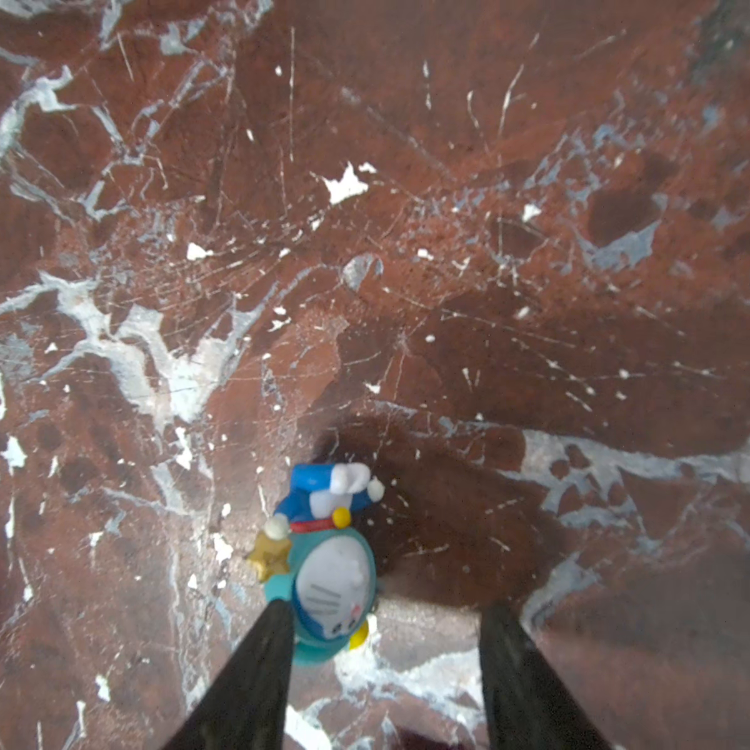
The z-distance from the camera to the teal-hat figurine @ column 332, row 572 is 104 millimeters.
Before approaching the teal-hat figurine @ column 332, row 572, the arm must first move 11 millimeters to the left and 1 millimeter up.
